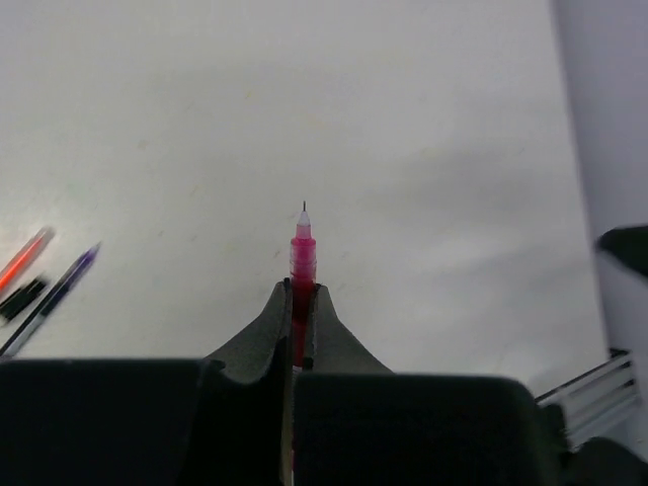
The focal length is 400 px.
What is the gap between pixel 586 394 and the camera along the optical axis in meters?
0.56

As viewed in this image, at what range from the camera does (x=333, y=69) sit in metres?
0.42

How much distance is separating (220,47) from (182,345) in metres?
0.27

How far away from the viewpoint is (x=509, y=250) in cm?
52.1

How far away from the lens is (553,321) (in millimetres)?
553

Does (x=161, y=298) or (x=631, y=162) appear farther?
(x=631, y=162)

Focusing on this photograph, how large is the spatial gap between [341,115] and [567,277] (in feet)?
1.36

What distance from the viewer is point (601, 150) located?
0.60 metres

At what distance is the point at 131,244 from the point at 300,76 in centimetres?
23.0

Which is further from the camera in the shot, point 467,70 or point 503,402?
point 467,70

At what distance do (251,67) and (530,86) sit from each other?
0.41 m

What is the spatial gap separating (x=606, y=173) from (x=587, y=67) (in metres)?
0.17

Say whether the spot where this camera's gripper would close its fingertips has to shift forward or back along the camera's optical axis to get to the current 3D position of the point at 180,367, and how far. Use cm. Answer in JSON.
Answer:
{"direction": "back", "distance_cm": 11.5}

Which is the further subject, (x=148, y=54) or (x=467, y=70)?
(x=467, y=70)

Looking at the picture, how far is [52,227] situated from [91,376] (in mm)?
324

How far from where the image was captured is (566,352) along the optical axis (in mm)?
561

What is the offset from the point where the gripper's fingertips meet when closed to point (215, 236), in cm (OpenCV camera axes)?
(-8.9, -2.6, 20.2)

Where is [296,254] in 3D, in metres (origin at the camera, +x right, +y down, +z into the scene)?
(-0.009, 0.003, 0.140)

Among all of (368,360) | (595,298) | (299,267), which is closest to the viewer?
(368,360)

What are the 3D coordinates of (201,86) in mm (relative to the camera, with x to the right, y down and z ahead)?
(-108, -143, 355)

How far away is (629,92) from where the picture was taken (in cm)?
56.2

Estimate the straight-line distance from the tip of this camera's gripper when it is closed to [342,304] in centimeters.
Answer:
26.0

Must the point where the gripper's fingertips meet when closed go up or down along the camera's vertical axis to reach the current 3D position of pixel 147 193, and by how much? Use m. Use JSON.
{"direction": "up", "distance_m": 0.061}

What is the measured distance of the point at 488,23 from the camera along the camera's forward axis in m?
0.53

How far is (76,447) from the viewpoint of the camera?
30 mm

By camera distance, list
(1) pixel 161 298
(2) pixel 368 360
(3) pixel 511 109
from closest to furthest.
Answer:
(2) pixel 368 360 → (1) pixel 161 298 → (3) pixel 511 109

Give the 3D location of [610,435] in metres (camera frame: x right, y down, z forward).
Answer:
(0.430, 0.284, 0.586)
